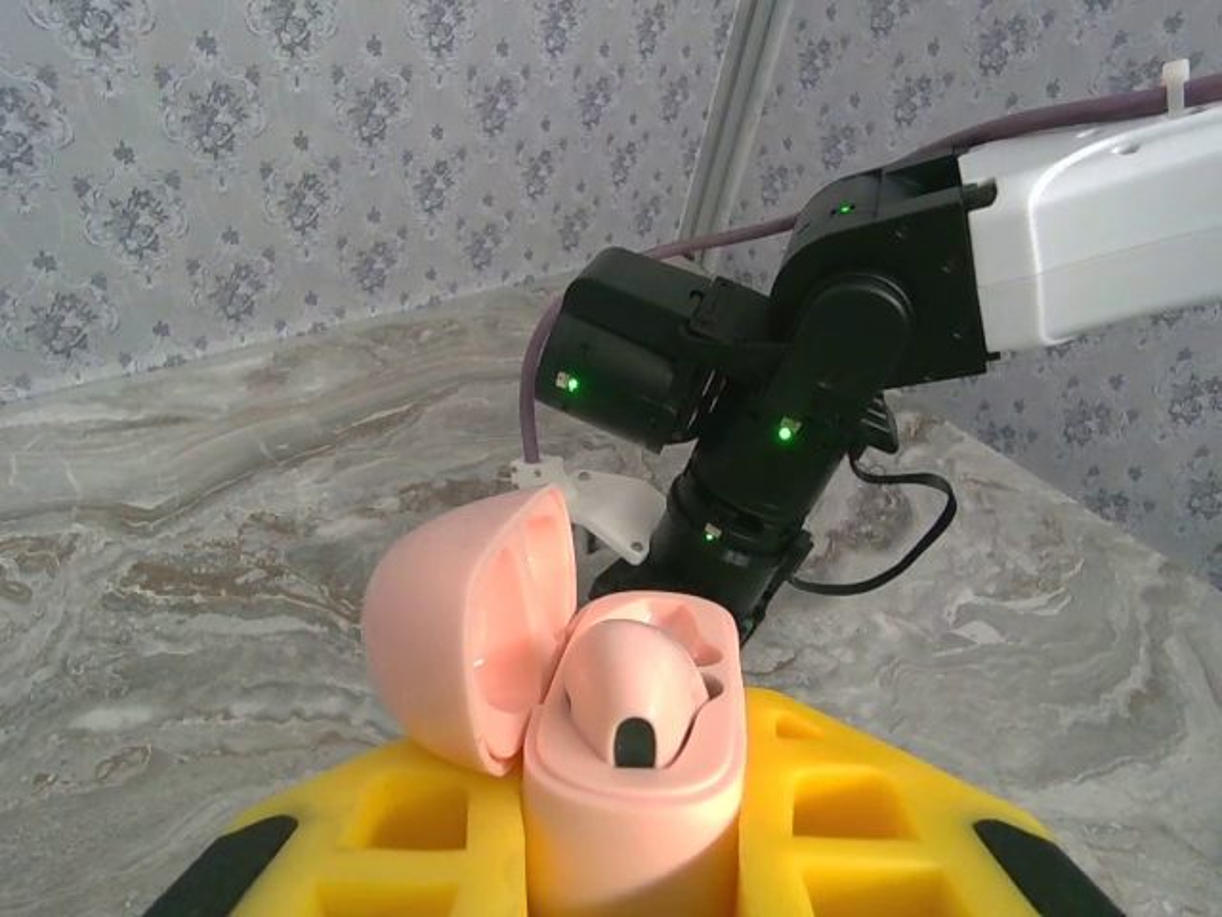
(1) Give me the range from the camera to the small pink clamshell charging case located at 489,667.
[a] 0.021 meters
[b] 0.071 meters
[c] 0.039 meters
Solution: b
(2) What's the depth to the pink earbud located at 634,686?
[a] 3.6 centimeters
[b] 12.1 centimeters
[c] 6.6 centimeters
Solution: c
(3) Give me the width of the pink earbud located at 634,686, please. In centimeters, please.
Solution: 1.4 centimeters
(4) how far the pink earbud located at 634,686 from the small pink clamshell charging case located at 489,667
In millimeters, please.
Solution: 15 millimeters
